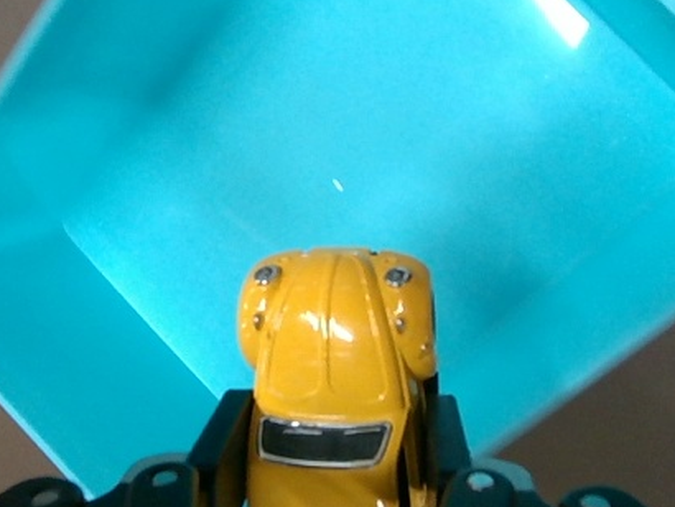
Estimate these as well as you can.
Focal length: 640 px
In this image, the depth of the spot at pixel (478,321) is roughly 330 millimetres.
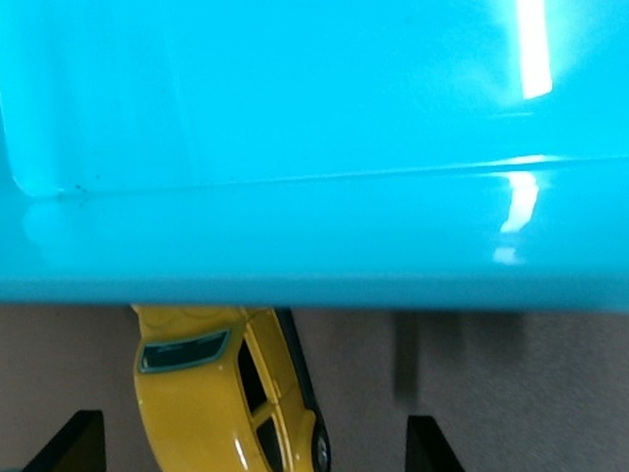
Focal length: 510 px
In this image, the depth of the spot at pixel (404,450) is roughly 167 millimetres.
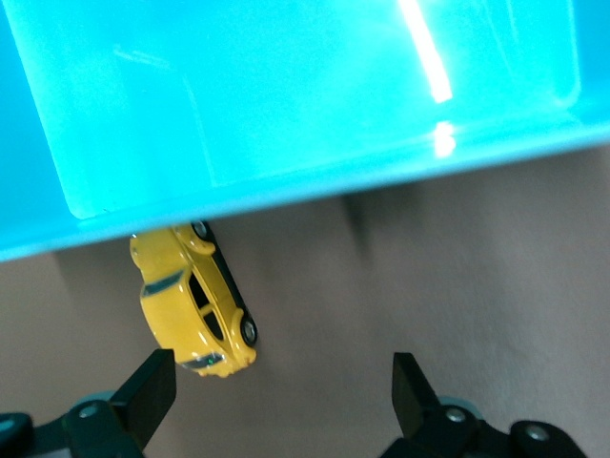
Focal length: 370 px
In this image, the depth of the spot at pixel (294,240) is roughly 215 millimetres.
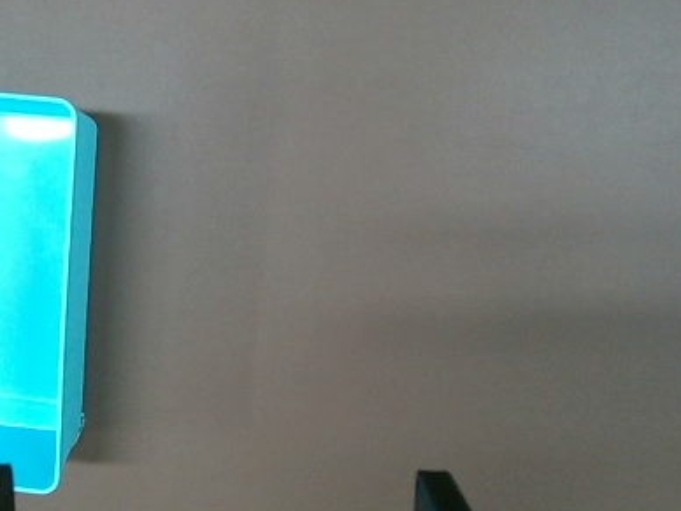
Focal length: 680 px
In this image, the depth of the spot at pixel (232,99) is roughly 602 millimetres.
